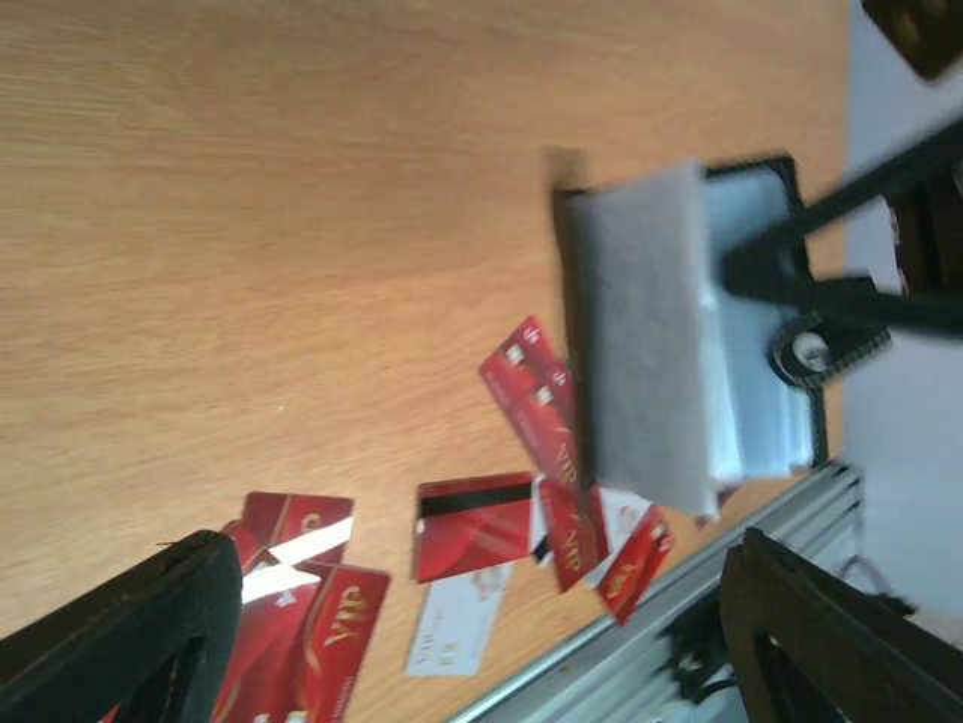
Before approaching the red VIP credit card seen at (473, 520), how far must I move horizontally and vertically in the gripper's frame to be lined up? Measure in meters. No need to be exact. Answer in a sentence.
To center the red VIP credit card seen at (473, 520) on the tool axis, the gripper moves 0.01 meters to the left and 0.16 meters down.

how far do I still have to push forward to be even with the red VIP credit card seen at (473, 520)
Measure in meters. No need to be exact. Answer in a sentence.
The forward distance from the fingertips along the gripper's axis to the red VIP credit card seen at (473, 520) is 0.19 meters.

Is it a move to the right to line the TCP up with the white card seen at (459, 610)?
No.

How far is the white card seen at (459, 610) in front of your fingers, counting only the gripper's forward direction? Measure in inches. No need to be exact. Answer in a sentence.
Depth-wise, along the approach, the white card seen at (459, 610) lies in front of the fingers by 7 inches.

